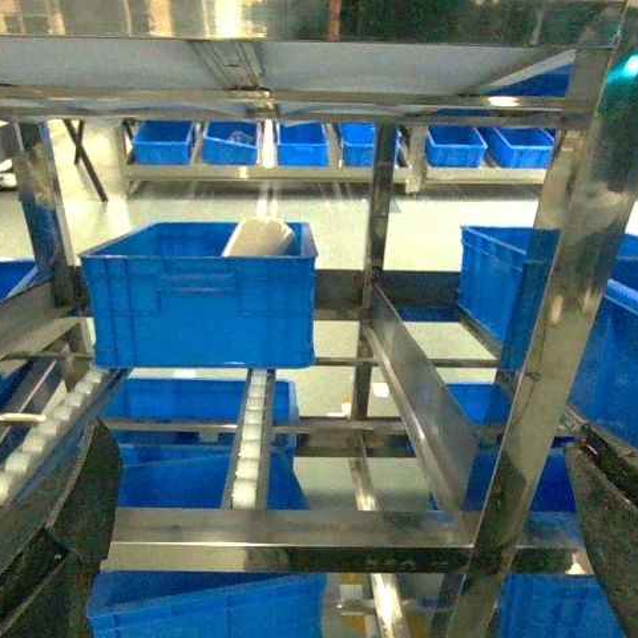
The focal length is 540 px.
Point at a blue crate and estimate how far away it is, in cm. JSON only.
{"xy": [177, 305], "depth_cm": 73.4}
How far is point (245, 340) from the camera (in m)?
0.76
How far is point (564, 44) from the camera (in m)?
0.27
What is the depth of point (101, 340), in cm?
75.9
